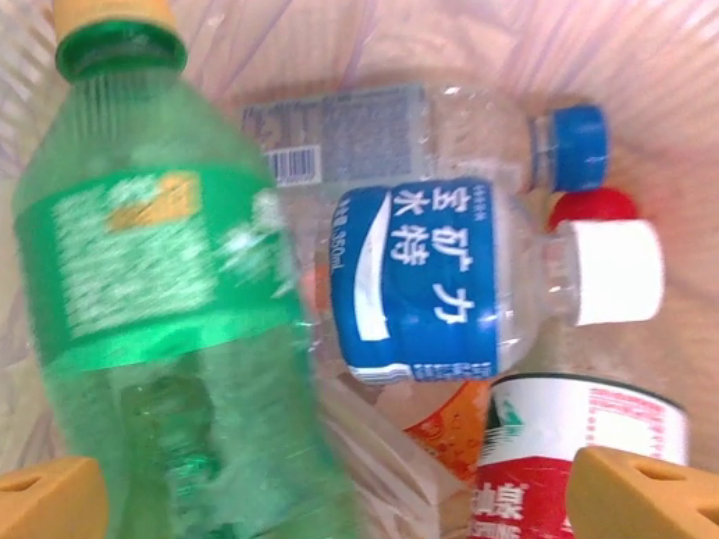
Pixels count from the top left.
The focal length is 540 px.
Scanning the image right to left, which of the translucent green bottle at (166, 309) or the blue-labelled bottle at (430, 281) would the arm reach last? the translucent green bottle
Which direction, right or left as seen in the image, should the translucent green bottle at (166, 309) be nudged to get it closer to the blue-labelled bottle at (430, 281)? right
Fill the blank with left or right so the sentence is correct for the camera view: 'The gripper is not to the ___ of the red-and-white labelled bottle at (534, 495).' right
